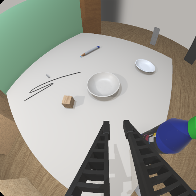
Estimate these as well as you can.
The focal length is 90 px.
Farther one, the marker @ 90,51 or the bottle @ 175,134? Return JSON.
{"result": "marker"}
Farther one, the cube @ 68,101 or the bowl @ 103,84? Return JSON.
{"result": "bowl"}
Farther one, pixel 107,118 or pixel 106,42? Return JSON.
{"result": "pixel 106,42"}
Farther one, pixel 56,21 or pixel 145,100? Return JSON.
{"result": "pixel 56,21"}
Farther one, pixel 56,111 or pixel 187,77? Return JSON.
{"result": "pixel 187,77"}
